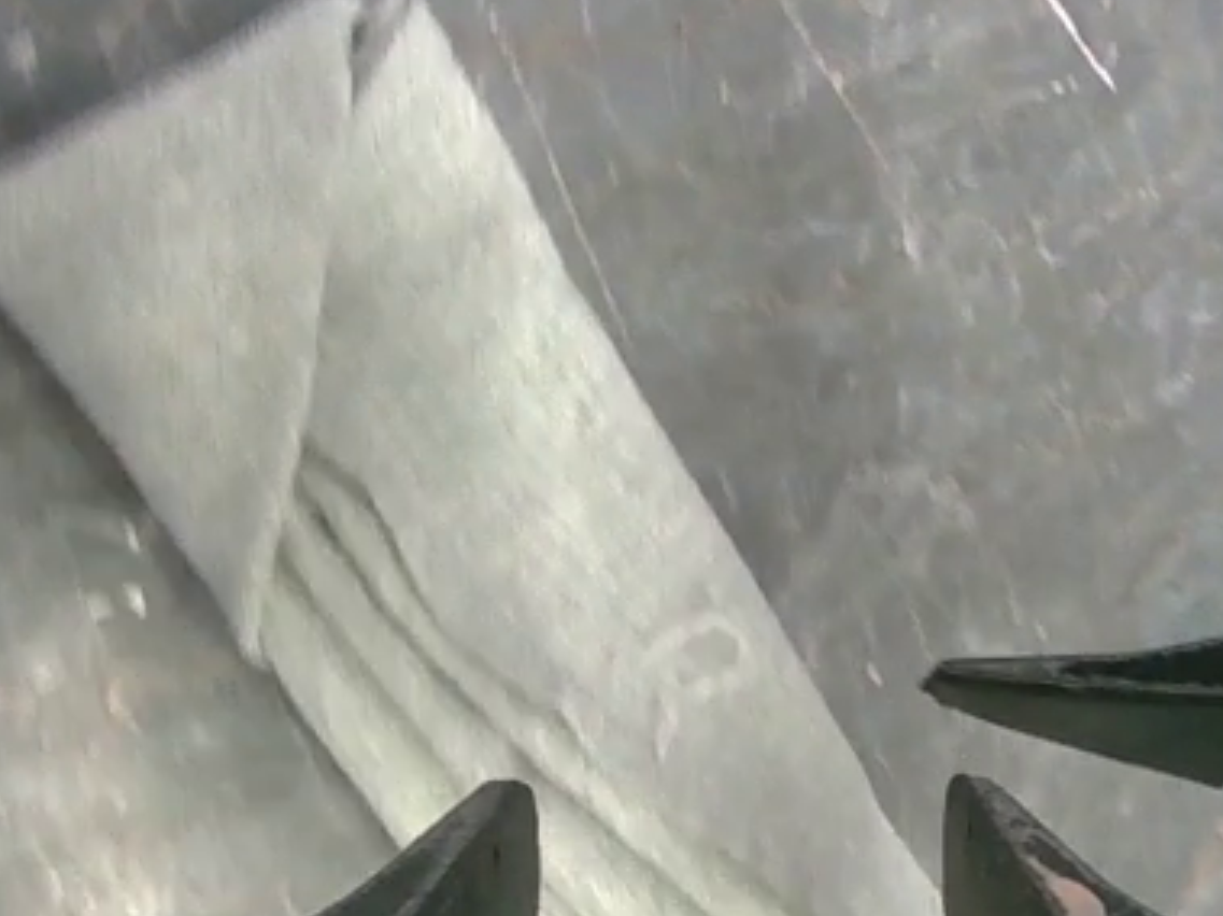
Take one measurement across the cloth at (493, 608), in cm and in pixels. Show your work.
Actual size ≈ 8.7 cm
Opposite edges: (316, 734), (685, 474)
Size in the image = √((685 − 316)² + (734 − 474)²) = 451 px
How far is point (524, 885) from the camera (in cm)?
13.4
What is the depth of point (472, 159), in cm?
23.7
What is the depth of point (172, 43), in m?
0.22
